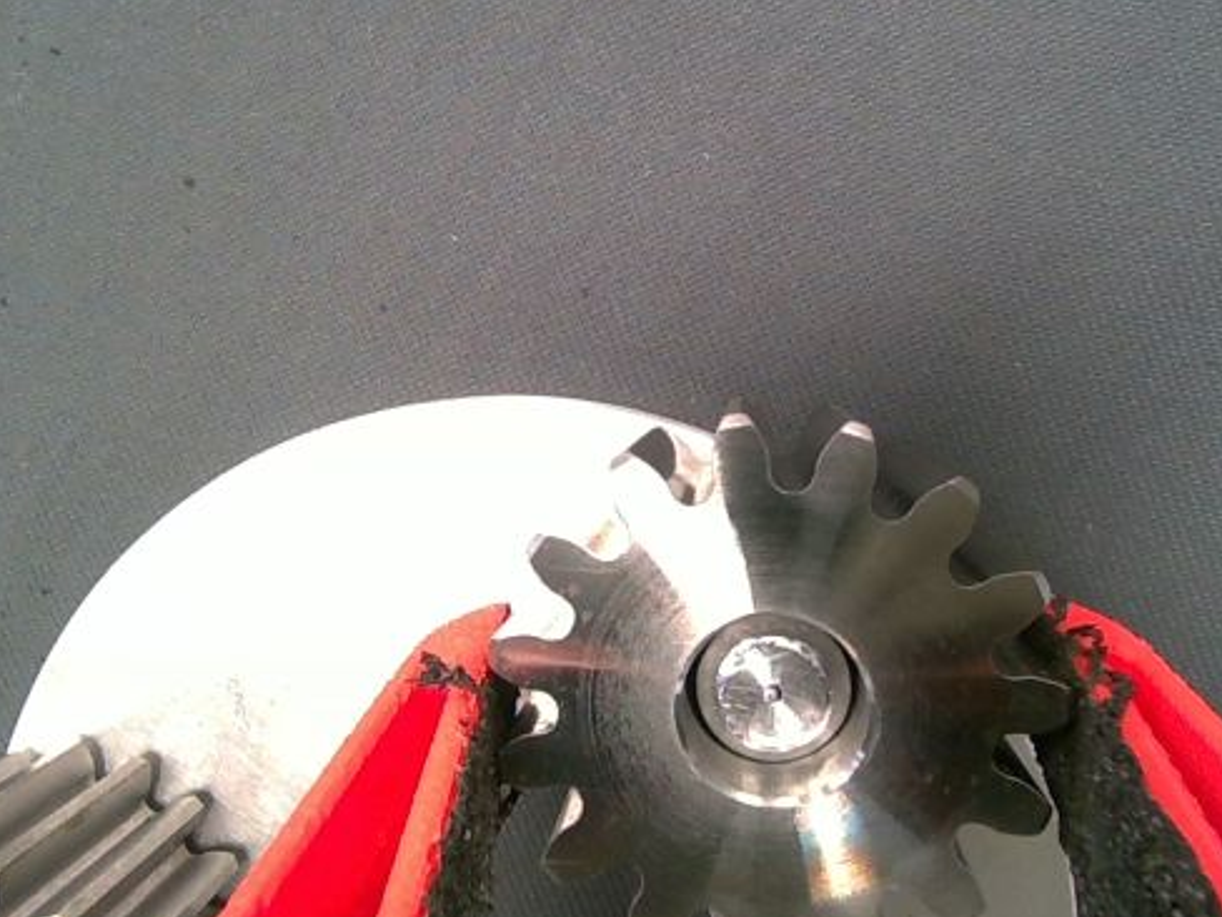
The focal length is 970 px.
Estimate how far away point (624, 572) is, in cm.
8.1
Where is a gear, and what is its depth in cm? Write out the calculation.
Position in the image: (780, 700)
Endpoints: (757, 430), (802, 916)
Size in the image = sqrt((802 - 757)^2 + (916 - 430)^2) = 488 px
Physical size ≈ 4.0 cm
Distance = focal length * physical size / size in the image = 970 * 4.0 / 488 = 8.0 cm
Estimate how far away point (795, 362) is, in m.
0.121
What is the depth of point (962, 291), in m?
0.120
